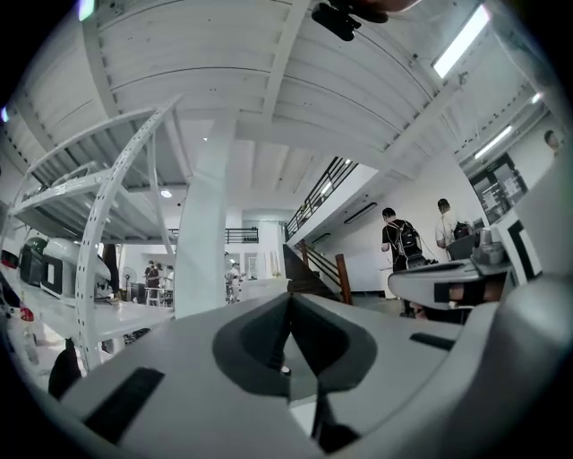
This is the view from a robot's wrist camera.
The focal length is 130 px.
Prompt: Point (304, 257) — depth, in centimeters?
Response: 489.8 cm

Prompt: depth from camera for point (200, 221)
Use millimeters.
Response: 654 mm

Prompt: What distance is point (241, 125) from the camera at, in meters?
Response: 1.183 m

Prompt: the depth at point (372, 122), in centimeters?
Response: 139.3 cm

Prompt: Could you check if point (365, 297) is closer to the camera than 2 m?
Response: no

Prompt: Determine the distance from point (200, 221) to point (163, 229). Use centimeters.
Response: 19.6 cm

